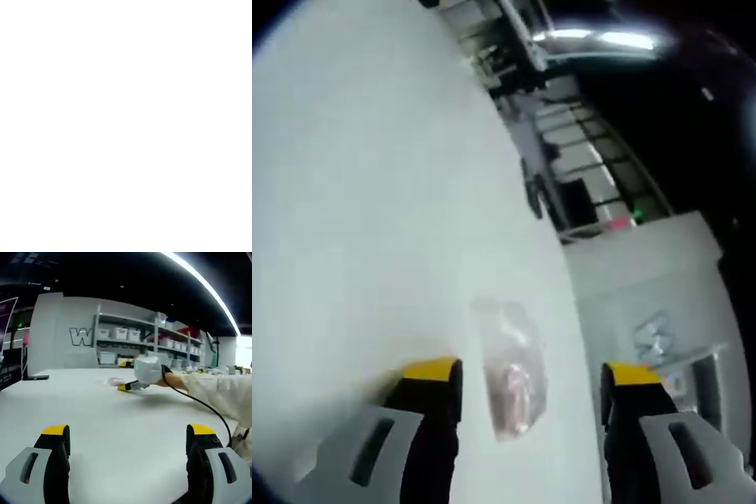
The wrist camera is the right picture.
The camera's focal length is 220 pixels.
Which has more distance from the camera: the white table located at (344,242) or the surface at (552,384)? surface at (552,384)
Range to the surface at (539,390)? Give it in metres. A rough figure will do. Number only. 0.17
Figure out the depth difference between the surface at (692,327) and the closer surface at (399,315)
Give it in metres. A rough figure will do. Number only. 1.62
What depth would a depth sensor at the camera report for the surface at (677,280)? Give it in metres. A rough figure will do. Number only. 2.03
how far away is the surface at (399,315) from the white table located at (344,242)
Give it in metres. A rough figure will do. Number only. 0.04
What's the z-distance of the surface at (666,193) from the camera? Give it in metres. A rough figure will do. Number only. 2.77
